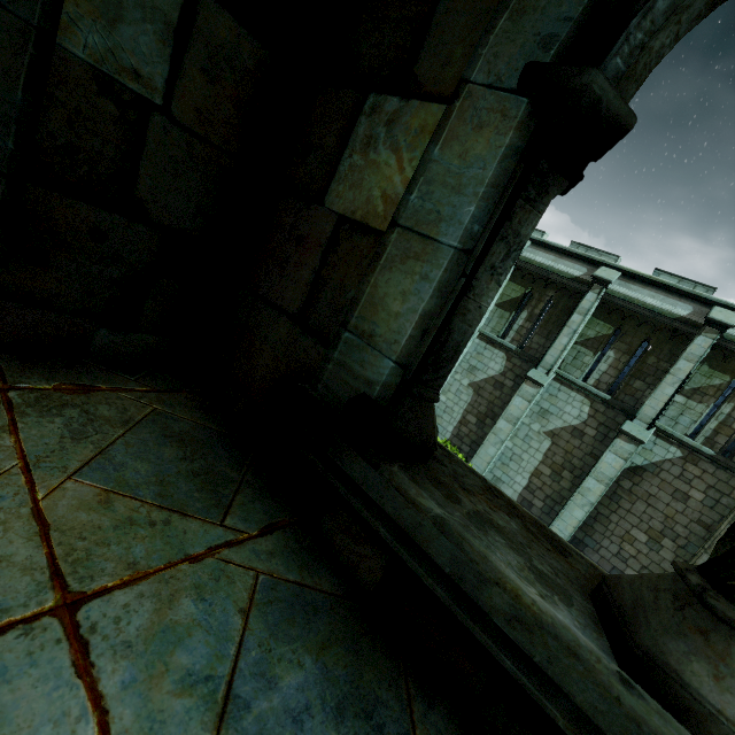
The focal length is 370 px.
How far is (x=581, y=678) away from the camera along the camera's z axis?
0.77 metres

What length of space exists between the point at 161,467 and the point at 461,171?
1355mm

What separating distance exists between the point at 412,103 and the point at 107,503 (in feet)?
5.07

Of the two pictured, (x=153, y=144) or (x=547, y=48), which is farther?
(x=153, y=144)

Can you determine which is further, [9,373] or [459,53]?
[9,373]

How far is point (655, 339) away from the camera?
13.3 m

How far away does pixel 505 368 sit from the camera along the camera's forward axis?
53.1 ft

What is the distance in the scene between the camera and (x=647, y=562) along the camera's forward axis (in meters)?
12.7

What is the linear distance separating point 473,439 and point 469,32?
16526 mm

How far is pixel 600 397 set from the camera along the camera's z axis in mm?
14062

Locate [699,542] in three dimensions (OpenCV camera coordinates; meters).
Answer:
(10.89, 5.74, 12.04)

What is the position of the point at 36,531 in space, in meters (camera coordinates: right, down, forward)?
(-0.80, 0.40, 0.89)

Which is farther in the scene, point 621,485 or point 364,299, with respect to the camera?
point 621,485

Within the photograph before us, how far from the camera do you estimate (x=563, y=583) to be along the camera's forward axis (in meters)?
0.97

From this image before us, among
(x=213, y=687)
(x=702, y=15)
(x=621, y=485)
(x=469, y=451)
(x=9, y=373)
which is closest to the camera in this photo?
(x=213, y=687)

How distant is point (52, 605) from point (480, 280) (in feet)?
4.26

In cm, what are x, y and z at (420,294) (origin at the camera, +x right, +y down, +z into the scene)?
(16, -22, 113)

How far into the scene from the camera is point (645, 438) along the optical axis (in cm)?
1273

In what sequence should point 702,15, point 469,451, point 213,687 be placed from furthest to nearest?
point 469,451 > point 702,15 > point 213,687

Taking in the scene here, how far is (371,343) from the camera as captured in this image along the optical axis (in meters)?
1.23

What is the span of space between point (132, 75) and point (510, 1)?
1224mm

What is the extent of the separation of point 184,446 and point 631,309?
1638 cm

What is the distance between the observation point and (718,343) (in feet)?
40.2
